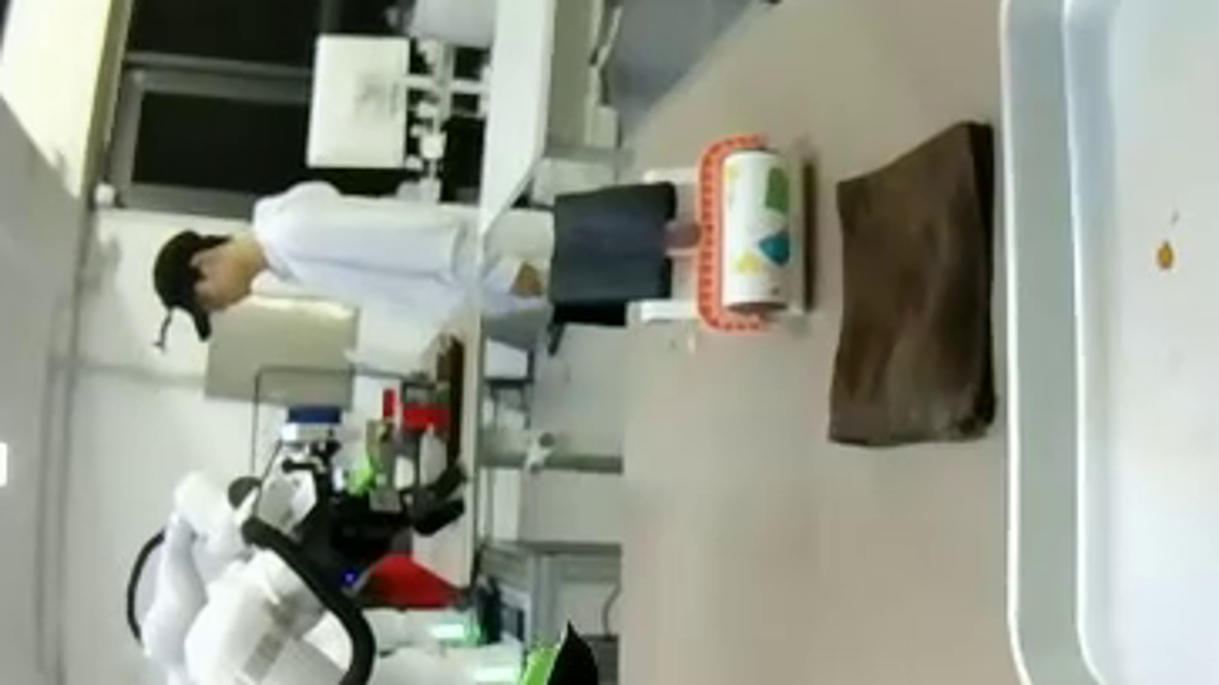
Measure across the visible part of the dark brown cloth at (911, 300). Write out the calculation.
Actual size ≈ 15.6 cm
Edge pixels: (911, 152), (911, 441)
Apparent size = 441 − 152 = 289 px
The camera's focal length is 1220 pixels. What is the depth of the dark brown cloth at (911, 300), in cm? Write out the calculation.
Depth = focal length × actual size ÷ apparent size = 1220 × 15.6 ÷ 289 = 65.9 cm
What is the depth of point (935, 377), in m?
0.600
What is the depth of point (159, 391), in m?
5.467
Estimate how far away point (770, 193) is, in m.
0.796
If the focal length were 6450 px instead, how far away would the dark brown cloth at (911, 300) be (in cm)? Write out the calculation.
Depth = focal length × actual size ÷ apparent size = 6450 × 15.6 ÷ 289 = 348.2 cm
